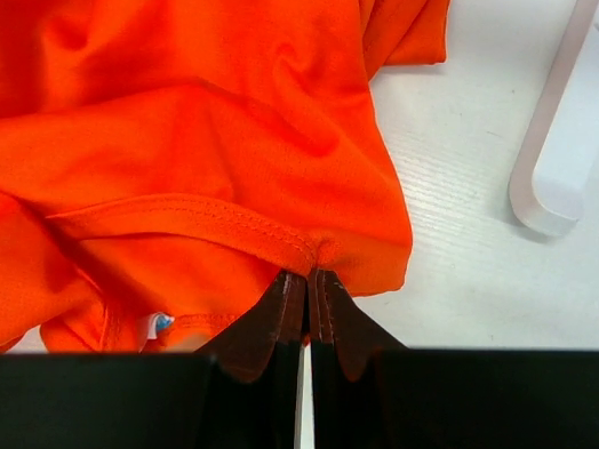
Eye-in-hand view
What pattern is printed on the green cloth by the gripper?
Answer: The cloth is orange-red and plain, not green
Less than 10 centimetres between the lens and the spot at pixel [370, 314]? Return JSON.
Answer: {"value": false}
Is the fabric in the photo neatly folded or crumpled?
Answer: Crumpled
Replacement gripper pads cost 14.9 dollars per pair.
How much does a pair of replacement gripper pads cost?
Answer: 14.9 dollars
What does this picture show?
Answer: A dark gripper is at the edge of a rumpled bright orange-red cloth on a white surface, with a pale rounded object lying at the right.
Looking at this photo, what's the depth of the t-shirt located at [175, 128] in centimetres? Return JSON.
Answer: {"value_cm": 17.6}
